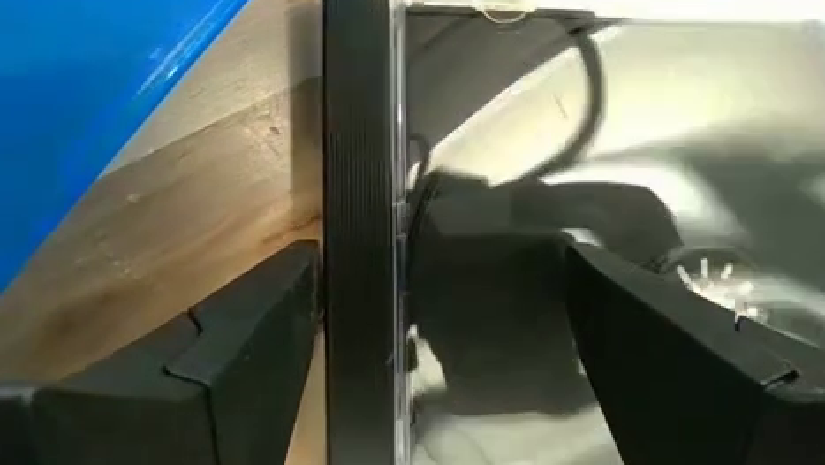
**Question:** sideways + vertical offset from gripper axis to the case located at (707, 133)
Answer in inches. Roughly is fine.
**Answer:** Right by 2 in / up by 1 in

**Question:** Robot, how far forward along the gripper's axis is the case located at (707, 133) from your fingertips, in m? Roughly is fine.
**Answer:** 0.01 m

